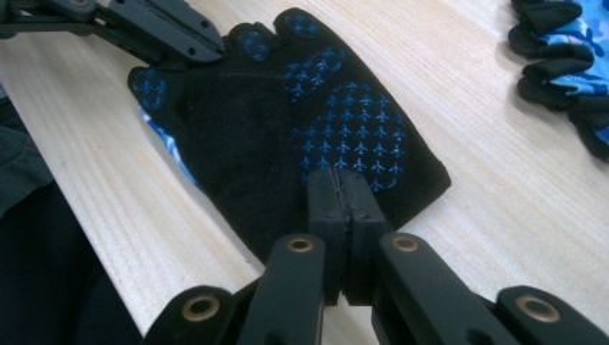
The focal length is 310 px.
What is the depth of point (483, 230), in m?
0.113
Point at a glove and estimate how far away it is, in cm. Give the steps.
Location: (282, 111)
Edge pixels: (206, 193), (369, 71)
Span in pixels = √((369 - 206)² + (193 - 71)²) = 204 px
Real span ≈ 7.6 cm
Depth = focal length · real span / span in pixels = 310 · 7.6 / 204 = 11.5 cm
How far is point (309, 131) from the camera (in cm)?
10.7
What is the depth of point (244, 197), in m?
0.100
